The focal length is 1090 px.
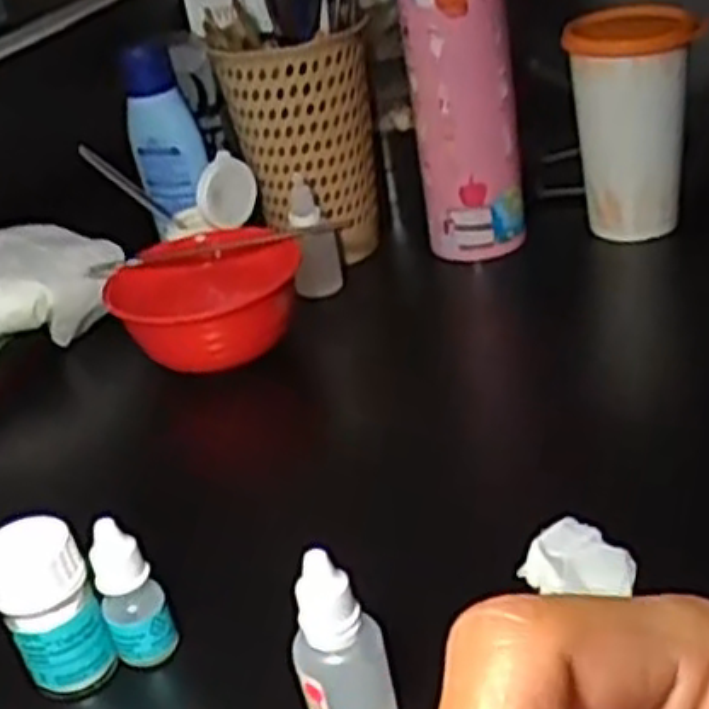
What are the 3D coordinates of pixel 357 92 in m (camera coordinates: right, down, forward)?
(0.002, -0.154, 0.658)

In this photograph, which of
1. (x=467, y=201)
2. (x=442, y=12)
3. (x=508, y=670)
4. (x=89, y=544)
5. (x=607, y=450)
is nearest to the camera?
(x=508, y=670)

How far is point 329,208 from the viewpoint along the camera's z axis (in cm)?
68.2

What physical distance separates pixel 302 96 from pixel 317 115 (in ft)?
0.047

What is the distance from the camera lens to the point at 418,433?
778mm

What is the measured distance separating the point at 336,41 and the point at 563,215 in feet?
0.611

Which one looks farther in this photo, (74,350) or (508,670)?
(74,350)

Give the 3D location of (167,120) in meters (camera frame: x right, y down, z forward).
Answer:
(-0.111, -0.140, 0.676)

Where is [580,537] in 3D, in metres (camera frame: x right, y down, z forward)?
(0.089, 0.072, 0.423)

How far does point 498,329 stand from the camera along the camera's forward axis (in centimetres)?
72.9

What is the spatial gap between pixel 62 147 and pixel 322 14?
0.641ft

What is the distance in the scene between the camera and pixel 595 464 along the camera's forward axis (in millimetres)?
777

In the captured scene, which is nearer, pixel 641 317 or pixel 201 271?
pixel 201 271

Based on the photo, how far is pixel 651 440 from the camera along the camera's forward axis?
0.757m

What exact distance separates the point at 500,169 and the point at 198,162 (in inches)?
7.22

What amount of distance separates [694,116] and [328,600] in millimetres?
509

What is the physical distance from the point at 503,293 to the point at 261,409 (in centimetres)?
18.4

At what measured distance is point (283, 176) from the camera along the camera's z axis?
0.668 metres

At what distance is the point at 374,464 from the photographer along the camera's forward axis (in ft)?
2.578

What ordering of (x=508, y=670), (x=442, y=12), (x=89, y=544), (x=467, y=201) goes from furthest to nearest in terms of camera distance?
(x=467, y=201), (x=442, y=12), (x=89, y=544), (x=508, y=670)

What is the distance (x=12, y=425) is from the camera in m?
0.685

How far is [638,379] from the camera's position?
0.733 metres

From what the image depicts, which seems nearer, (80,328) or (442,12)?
(442,12)
